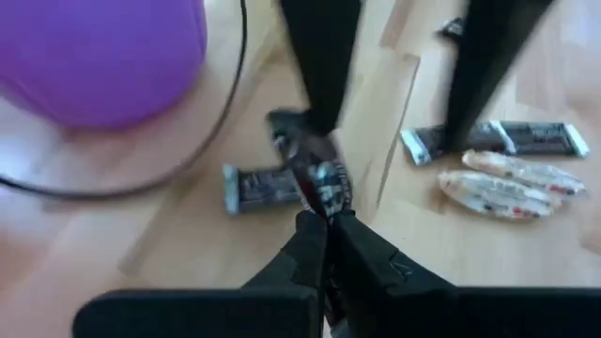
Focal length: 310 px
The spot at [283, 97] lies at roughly 24.9 cm from the camera.
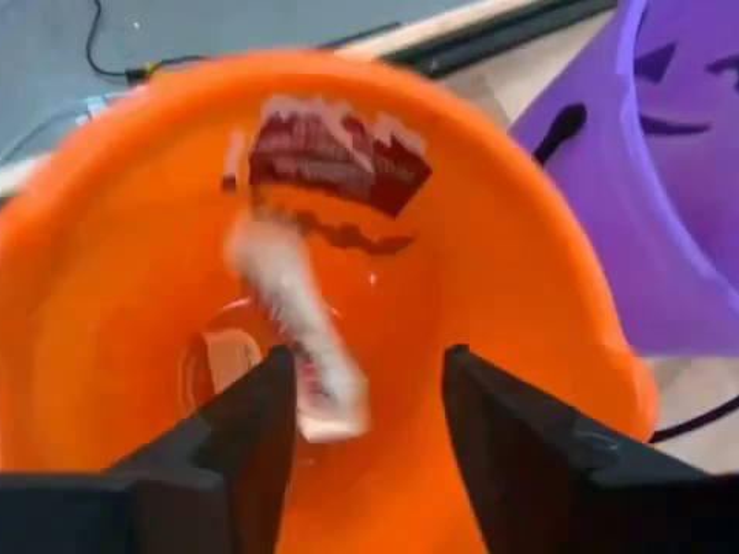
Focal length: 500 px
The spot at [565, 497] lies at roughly 6.3 cm from the camera.
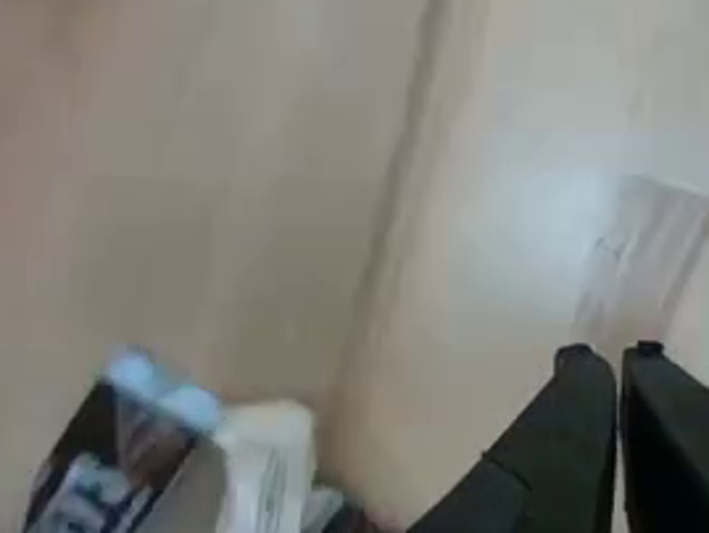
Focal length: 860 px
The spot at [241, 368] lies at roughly 22.9 cm from the camera.
